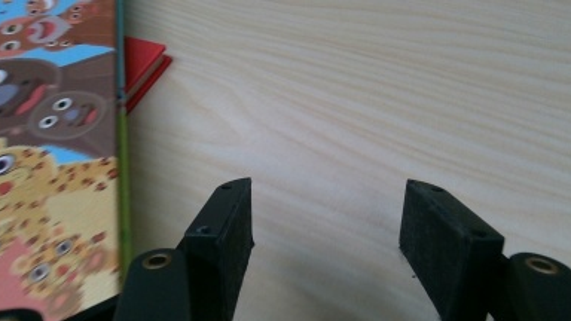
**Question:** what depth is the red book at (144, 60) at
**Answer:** Somewhere near 17 centimeters.

